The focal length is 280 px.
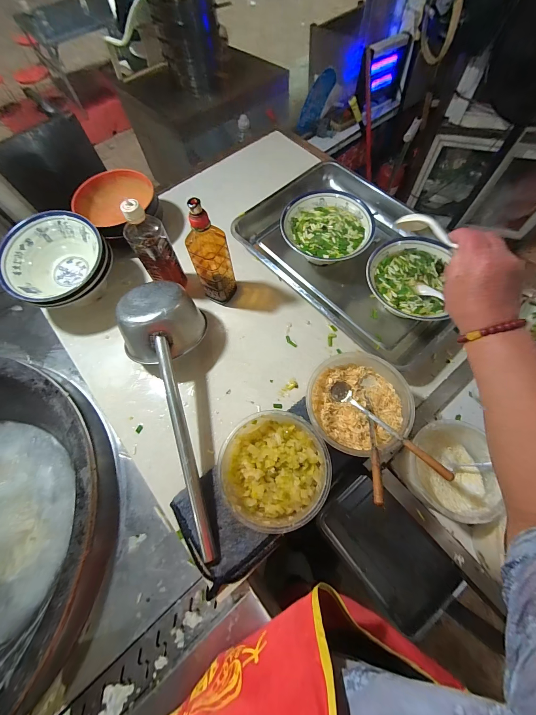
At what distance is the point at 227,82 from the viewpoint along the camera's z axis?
1.442 meters

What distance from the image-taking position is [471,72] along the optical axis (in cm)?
119.8

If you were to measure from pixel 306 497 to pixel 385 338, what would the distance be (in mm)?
376

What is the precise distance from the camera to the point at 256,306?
2.049 feet

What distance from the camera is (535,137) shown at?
1.426 meters

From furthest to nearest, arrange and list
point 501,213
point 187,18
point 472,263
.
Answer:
point 501,213 > point 187,18 > point 472,263

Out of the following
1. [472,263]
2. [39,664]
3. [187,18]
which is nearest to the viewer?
[472,263]

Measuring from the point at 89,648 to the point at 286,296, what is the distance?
70.4cm

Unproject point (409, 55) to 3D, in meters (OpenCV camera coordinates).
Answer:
(0.681, -1.455, 1.340)

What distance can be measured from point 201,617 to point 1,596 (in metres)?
0.401

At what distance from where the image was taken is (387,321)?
1.973 feet

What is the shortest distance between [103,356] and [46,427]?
0.799ft

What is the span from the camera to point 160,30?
50.29 inches

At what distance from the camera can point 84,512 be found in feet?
1.522

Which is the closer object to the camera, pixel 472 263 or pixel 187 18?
pixel 472 263

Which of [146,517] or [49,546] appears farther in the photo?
[49,546]

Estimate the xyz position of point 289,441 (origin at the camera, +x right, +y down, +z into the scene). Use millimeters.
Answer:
(33, 132, 436)

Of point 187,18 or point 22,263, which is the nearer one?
point 22,263

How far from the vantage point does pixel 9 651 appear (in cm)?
49.1

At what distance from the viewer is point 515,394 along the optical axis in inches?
11.47

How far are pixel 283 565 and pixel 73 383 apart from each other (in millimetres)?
1067

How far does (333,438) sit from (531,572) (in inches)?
9.46

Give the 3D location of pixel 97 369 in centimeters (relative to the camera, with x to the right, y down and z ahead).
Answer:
(-35.2, 2.4, 57.2)
